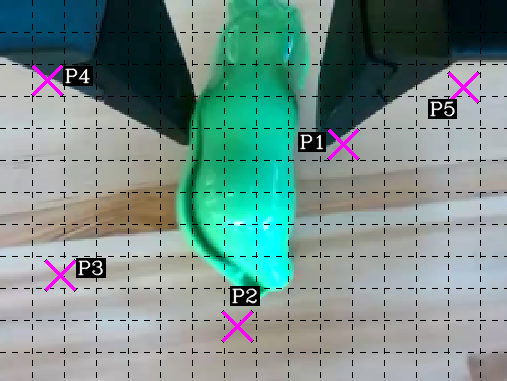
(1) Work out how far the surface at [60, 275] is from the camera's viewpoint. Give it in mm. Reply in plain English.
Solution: It's about 111 mm away.
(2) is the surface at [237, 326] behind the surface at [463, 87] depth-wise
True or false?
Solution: false
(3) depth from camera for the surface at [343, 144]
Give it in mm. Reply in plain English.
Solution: 120 mm or so.
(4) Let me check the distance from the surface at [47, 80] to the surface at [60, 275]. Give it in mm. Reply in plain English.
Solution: That's roughly 78 mm.
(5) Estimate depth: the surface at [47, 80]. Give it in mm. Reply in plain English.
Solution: 140 mm from the camera.
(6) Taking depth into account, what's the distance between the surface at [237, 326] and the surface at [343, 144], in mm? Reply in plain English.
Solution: I get 70 mm.
